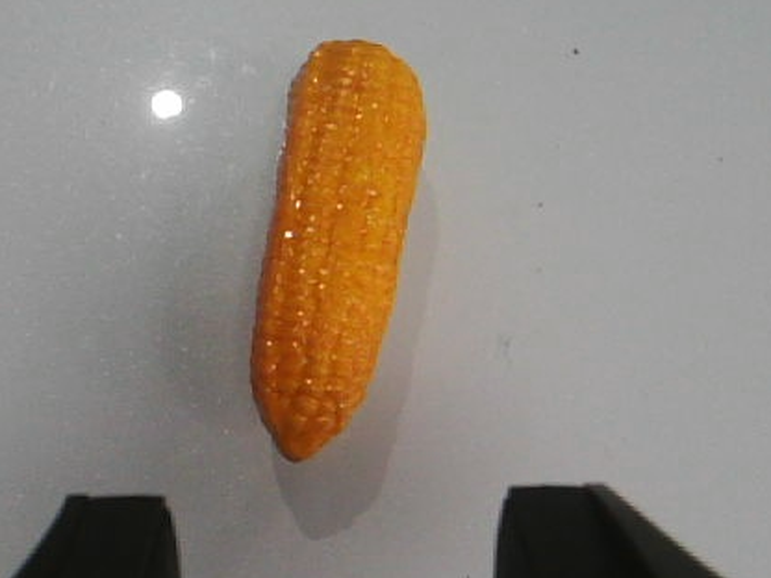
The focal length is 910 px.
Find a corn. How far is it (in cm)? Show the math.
Pixel: (356, 112)
Endpoints: (304, 457), (368, 44)
Span in pixels = √((368 − 304)² + (457 − 44)²) = 418 px
Physical span ≈ 13.2 cm
Depth = focal length × physical span / span in pixels = 910 × 13.2 / 418 = 28.7 cm
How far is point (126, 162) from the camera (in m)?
0.321
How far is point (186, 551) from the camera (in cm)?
27.8
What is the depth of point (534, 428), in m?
0.292
